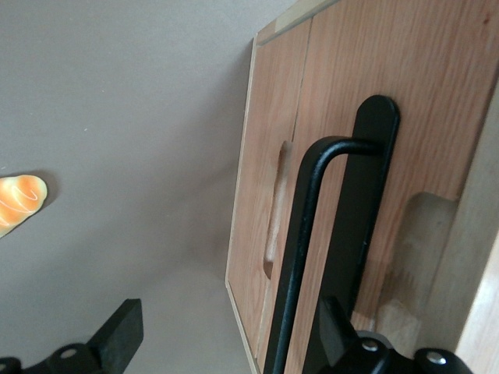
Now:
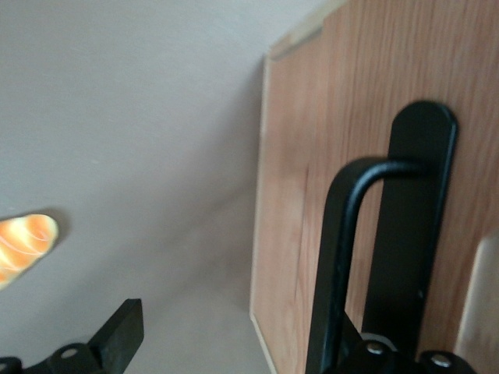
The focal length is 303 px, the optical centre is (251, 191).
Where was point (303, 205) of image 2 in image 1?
[274, 180]
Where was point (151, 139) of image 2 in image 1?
[140, 112]
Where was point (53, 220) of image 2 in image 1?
[43, 182]
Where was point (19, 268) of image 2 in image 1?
[10, 224]
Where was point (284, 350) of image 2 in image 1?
[250, 309]
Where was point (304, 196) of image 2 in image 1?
[276, 172]
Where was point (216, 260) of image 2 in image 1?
[196, 230]
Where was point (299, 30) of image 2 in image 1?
[282, 20]
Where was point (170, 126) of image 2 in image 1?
[159, 101]
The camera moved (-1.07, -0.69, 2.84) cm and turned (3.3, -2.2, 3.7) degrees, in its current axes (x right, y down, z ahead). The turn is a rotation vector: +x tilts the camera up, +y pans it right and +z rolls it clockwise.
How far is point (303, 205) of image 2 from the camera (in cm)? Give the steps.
In image 1: (274, 180)
Lens distortion: small
Corrected for the turn = (274, 180) rotated by (-3.3, 2.2, -3.7) degrees = (286, 196)
Shift in x = 286 − 303 = -17 px
Pixels from centre = 286 − 251 = 35 px
Depth = (focal length × move right − pixels from centre × move ahead) / shift = (303 × (-1.07) − 35 × 2.84) / (-17) = (-324.21 − 99.4) / (-17) = -423.61 / (-17) = 24.9 cm
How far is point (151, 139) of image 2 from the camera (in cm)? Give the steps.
In image 1: (140, 112)
Lens distortion: small
Corrected for the turn = (140, 112) rotated by (-3.3, 2.2, -3.7) degrees = (150, 138)
Shift in x = 150 − 151 = -1 px, too small to triangulate
Estimated depth ≈ 33.2 cm
